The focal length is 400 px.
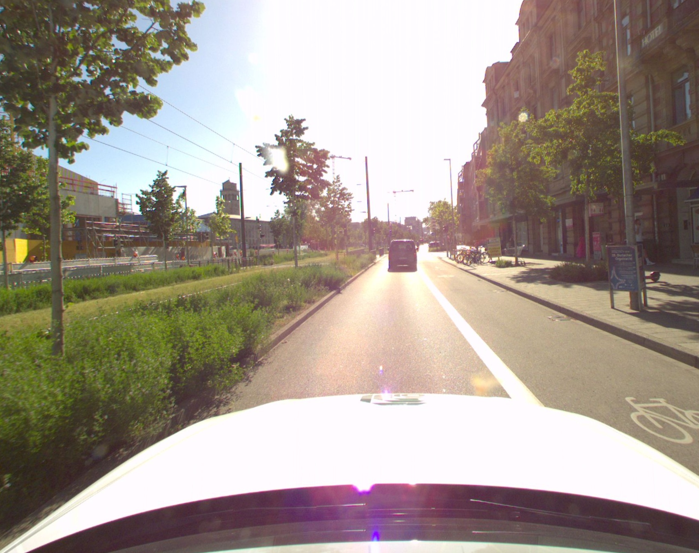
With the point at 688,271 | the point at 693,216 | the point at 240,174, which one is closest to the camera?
the point at 688,271

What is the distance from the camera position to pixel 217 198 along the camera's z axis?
52.0 metres

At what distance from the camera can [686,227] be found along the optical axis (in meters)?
14.6

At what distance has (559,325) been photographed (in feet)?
23.1

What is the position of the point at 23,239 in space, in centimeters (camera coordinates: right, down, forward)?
(-2506, -300, 3326)

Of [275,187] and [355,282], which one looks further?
[355,282]

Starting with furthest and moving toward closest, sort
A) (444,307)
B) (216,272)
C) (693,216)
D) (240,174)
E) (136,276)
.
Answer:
(240,174) > (216,272) > (136,276) > (693,216) > (444,307)

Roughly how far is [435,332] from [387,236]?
69.4 m

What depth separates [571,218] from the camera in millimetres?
22972

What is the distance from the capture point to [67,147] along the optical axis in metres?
4.21

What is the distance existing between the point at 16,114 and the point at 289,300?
6.29 meters

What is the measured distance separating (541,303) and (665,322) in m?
3.46

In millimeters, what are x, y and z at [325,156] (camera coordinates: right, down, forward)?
(-790, -4155, 13762)

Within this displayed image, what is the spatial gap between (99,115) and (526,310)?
8235mm

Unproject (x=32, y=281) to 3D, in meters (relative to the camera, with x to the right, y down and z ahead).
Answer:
(-12.36, 0.10, 16.97)

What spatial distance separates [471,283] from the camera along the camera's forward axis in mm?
14677

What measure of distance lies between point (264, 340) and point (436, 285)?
951 centimetres

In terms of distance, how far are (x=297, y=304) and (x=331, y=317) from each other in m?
1.56

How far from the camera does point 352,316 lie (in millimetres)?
8633

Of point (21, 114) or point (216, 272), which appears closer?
point (21, 114)

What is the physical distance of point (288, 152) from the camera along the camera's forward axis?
42.4 feet

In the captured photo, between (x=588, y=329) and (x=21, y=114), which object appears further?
(x=588, y=329)

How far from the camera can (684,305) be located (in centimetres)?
712
